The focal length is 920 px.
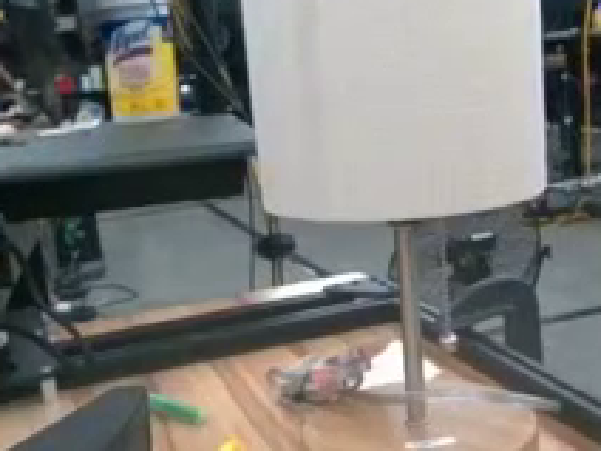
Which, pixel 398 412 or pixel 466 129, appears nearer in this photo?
pixel 466 129

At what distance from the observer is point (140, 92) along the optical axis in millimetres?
1489

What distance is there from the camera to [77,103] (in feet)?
4.883

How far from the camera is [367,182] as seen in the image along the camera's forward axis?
42.8cm

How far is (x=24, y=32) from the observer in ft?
1.926

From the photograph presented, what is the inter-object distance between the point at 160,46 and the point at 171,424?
937 mm

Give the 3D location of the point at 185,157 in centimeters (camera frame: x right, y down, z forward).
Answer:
(-13.2, -7.7, 106.6)

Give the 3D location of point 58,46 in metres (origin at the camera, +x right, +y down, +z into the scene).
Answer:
(-0.161, -0.118, 0.620)

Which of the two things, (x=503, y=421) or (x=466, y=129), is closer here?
(x=466, y=129)

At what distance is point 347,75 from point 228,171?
676 millimetres

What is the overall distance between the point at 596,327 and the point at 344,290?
2.706 m

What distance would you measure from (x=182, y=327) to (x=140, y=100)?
0.729m

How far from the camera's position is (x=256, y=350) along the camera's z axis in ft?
2.631

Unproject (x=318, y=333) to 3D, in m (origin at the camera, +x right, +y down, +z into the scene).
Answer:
(0.017, 0.098, 0.827)

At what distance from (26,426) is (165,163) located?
44.7 centimetres

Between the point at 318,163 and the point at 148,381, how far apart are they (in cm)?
38.2

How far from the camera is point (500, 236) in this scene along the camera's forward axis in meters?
3.157

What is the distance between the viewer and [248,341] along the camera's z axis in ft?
2.665

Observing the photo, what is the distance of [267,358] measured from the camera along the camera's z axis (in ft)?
2.549

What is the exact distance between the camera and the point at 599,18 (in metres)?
5.082
